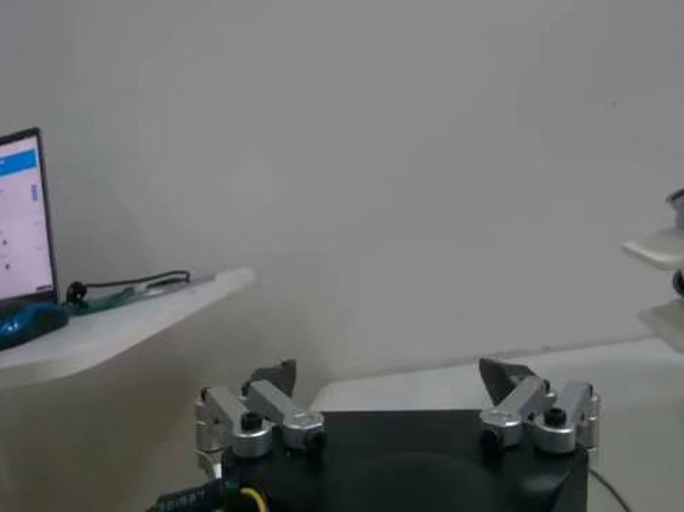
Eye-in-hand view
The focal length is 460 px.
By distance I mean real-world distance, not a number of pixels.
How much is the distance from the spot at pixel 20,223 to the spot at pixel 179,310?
37.5 centimeters
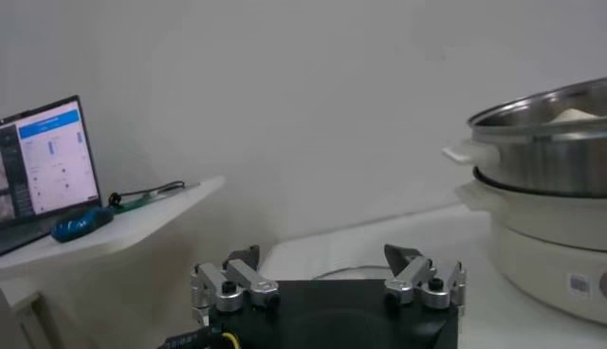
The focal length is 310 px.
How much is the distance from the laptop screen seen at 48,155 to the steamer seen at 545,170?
91.0 centimeters
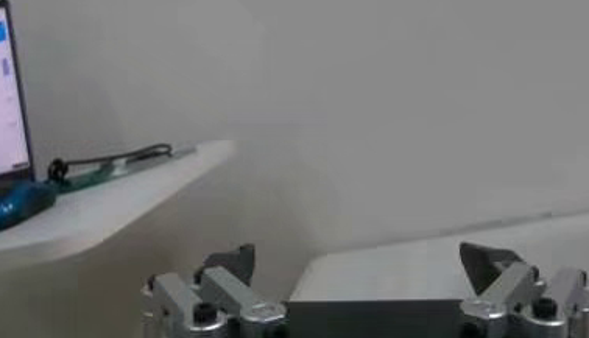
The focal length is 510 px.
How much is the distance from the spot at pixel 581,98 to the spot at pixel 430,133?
20.3 centimeters
